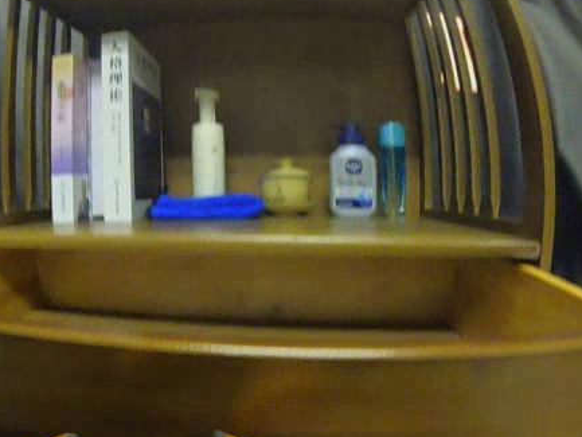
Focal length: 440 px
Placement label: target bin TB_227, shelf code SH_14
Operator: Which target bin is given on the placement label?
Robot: The target bin on the label is TB_227.
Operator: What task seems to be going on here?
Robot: The robot or gripper may be putting something into or taking something out of the open drawer, though no item is being moved in view.
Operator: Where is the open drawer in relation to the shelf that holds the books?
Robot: The open drawer is under the shelf that holds the books.
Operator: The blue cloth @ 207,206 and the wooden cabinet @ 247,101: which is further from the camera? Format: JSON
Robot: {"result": "wooden cabinet"}
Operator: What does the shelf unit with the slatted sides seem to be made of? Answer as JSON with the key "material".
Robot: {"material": "wood"}
